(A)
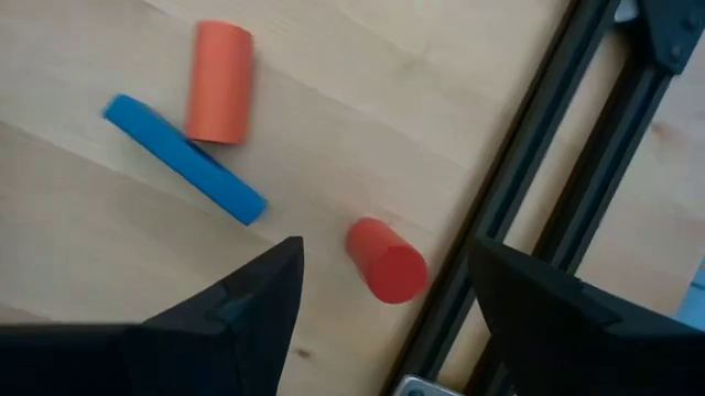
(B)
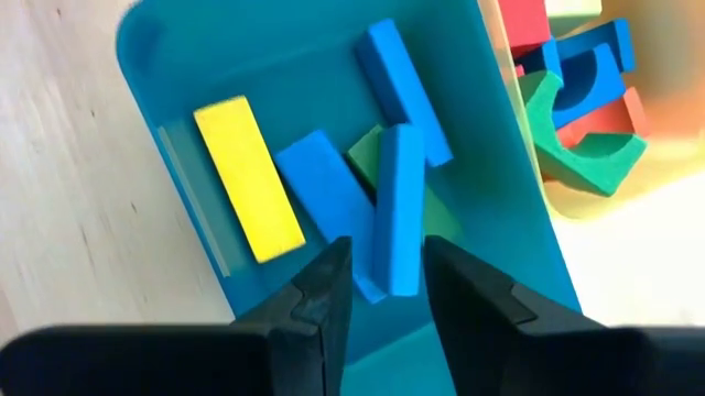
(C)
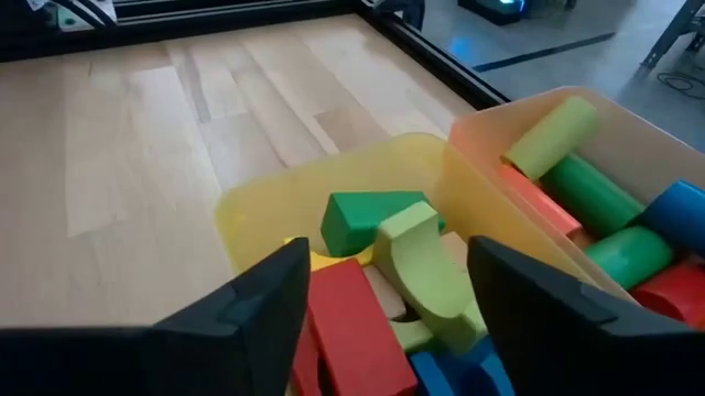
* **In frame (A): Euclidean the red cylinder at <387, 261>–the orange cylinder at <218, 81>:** 12 centimeters
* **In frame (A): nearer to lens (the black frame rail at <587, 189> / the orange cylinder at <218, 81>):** the orange cylinder
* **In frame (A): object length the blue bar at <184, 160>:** 9 centimeters
